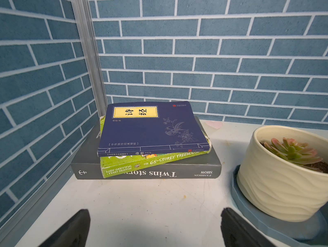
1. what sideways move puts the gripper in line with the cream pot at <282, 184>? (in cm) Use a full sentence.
With respect to the gripper tips, the lateral displacement of the cream pot at <282, 184> is 15.7 cm right.
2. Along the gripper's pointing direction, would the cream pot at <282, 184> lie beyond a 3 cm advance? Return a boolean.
true
